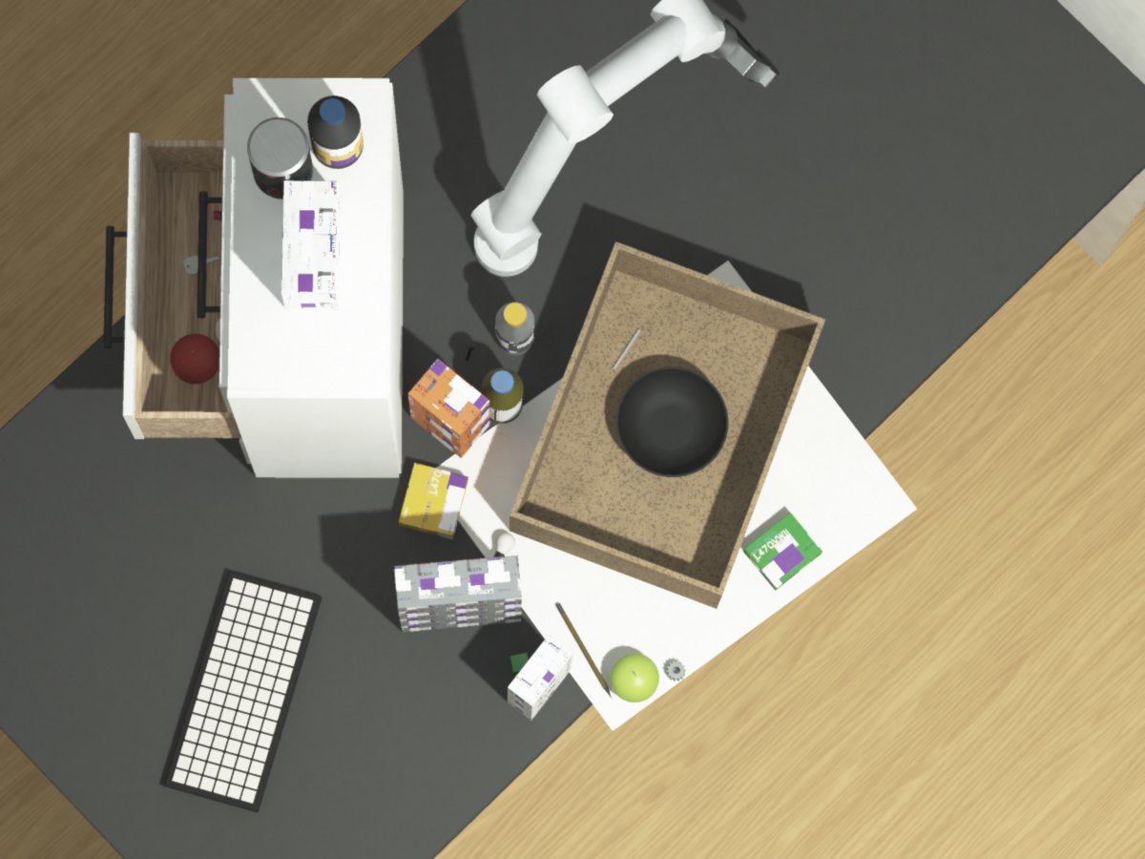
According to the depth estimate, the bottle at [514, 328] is 15.3 ft from the camera.
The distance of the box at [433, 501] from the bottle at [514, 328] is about 0.9 ft.
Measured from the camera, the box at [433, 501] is 15.4 ft away.
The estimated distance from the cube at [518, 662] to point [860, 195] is 2.7 ft.
